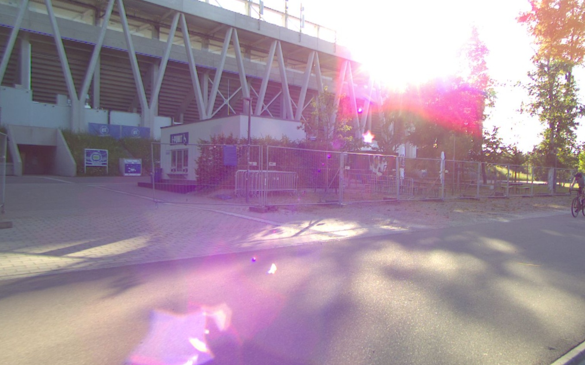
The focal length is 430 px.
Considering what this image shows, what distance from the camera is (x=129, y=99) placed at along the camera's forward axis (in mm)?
69481

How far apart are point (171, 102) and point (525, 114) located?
54240 mm

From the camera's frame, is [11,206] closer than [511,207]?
Yes

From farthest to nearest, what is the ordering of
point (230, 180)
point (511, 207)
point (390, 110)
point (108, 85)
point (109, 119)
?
point (108, 85), point (109, 119), point (390, 110), point (230, 180), point (511, 207)

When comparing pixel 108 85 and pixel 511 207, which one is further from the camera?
pixel 108 85

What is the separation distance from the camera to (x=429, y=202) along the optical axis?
60.6 feet

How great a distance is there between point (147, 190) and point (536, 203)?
61.0ft

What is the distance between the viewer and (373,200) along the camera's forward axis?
18.5 meters

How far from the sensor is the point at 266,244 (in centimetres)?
764

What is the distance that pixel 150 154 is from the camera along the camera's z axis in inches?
1789

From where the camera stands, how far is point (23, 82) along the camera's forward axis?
52452 millimetres

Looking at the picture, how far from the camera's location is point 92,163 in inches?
1545

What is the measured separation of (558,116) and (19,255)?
43.8m

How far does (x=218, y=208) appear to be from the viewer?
13.2 m

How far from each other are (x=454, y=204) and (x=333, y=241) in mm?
11467

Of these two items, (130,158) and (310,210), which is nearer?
(310,210)

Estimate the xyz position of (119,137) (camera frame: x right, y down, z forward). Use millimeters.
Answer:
(-19450, -4860, 48885)

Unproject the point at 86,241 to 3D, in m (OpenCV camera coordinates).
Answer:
(-3.58, 0.98, 7.56)

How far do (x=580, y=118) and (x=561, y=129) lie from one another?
76.6 inches

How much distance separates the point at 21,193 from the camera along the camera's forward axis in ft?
58.5

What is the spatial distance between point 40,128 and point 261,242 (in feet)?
137

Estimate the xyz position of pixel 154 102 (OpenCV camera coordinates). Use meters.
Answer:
(-19.90, -11.13, 62.61)

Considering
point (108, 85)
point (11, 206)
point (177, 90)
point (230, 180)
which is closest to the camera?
point (11, 206)
